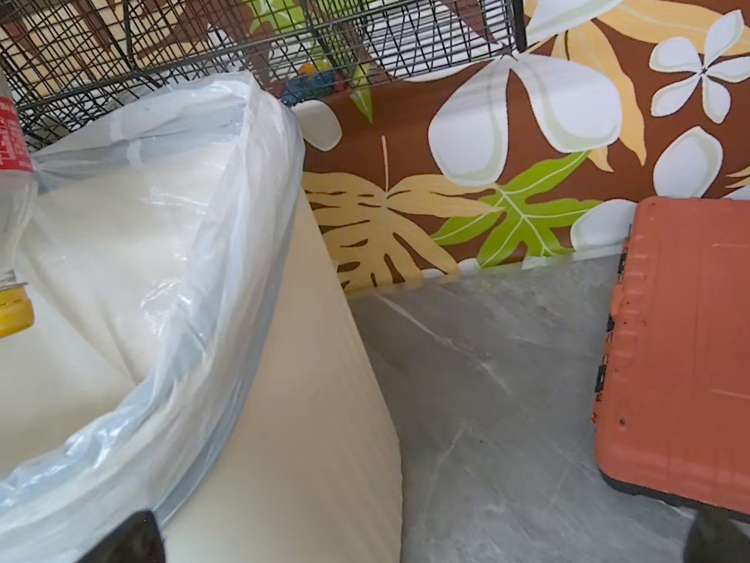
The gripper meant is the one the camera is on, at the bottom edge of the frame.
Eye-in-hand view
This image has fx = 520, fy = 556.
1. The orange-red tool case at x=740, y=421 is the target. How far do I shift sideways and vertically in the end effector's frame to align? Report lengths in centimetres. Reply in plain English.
Move the gripper 20.9 centimetres to the right and 15.9 centimetres down.
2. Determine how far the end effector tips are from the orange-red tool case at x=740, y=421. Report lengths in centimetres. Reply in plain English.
The gap is 32.7 centimetres.
